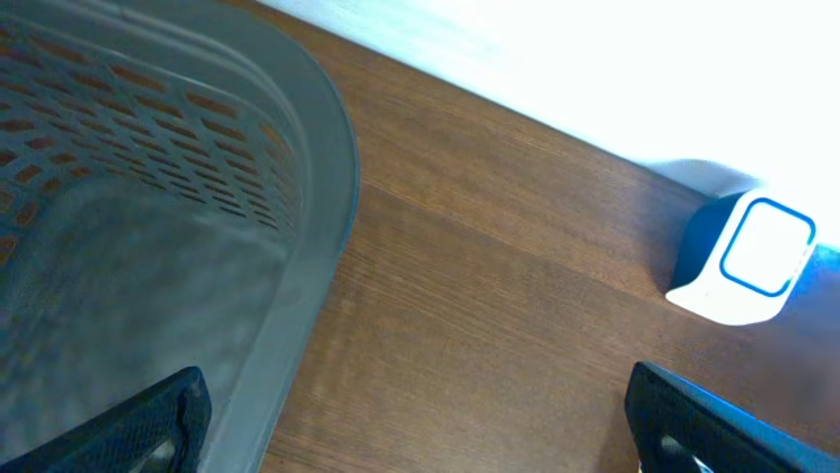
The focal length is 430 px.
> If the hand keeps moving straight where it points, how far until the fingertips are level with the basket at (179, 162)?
22.0 cm
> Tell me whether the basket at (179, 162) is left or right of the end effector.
left
